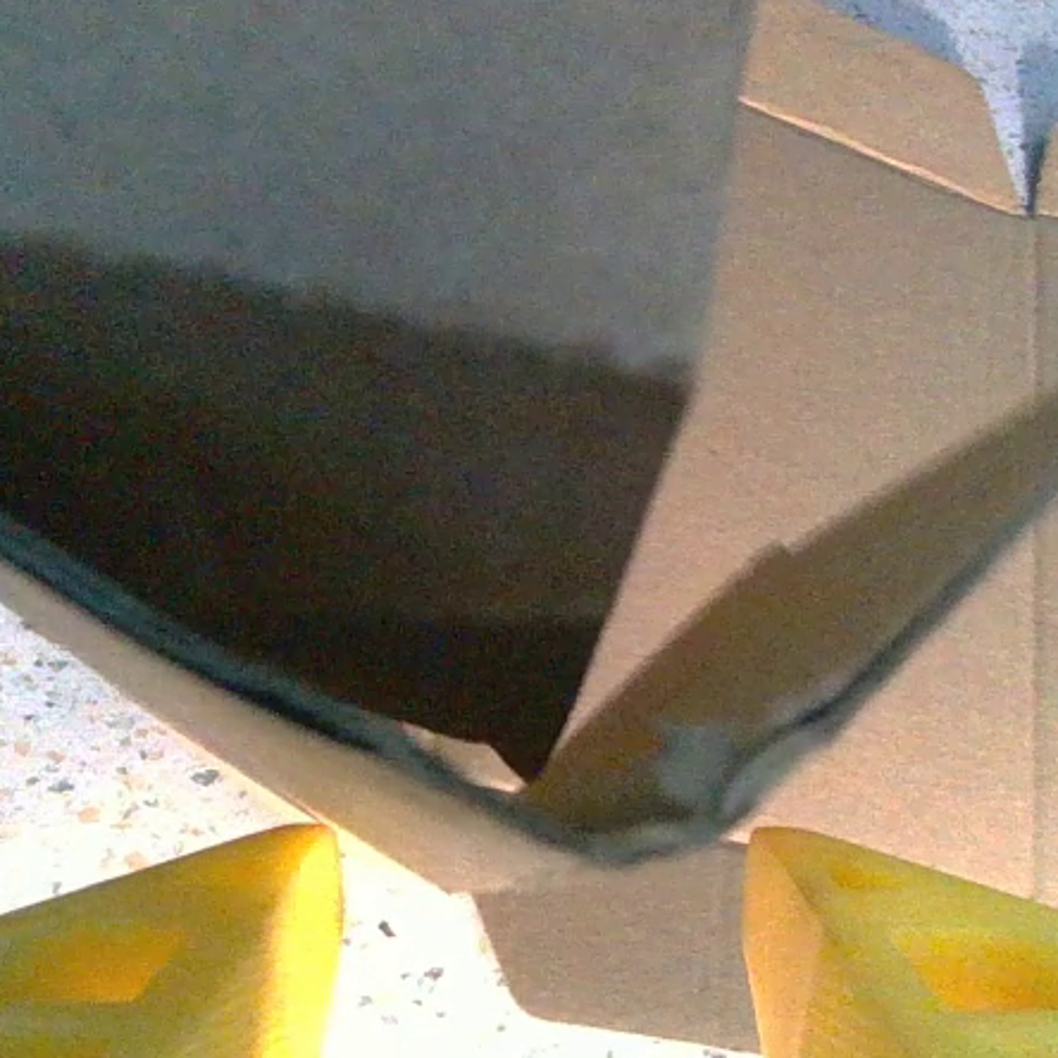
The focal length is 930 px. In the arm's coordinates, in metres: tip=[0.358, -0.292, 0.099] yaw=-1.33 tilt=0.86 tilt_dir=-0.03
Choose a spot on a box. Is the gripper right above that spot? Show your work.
Box: pixel (897, 313)
Where the gripper would land: (403, 873)
Gap right in the image ≈ 0.123 m
Gap up in the image ≈ 0.142 m
Image right, in the arm's axes = (cos(yaw), sin(yaw)) = (cos(-1.33), sin(-1.33)) = (0.238, -0.971)
Image up, in the arm's axes = (-sin(yaw), cos(yaw)) = (0.971, 0.238)
Move = gap right × image right + gap up × image up = 0.123 × (0.238, -0.971) + 0.142 × (0.971, 0.238) = (0.167, -0.086) m
Target = tip + move = (0.358, -0.292) + (0.167, -0.086) = (0.525, -0.378) m
Length of the move = √(0.167² + (-0.086)²) = 0.188 m
Lined up (within 0.02 m)? 0.188 ≥ 0.02, so no
